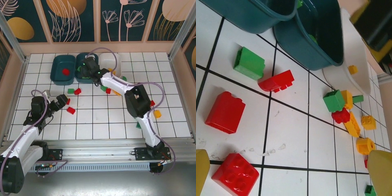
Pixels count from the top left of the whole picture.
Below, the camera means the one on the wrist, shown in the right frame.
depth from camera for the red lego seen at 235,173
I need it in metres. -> 0.165 m
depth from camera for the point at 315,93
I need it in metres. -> 0.358 m
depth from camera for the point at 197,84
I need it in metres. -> 0.174 m
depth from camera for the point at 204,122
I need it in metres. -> 0.170 m
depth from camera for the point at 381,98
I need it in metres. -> 0.818 m
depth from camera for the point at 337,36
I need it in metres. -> 0.388 m
